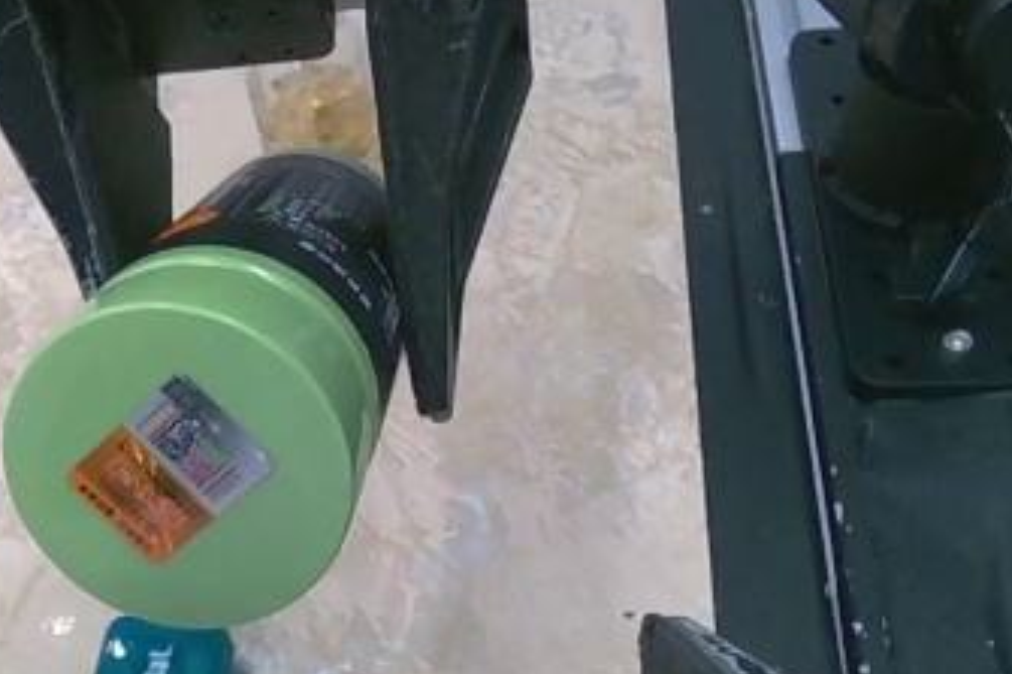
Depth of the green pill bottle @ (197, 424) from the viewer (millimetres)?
156 mm
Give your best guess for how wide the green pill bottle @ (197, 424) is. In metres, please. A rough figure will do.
0.05 m
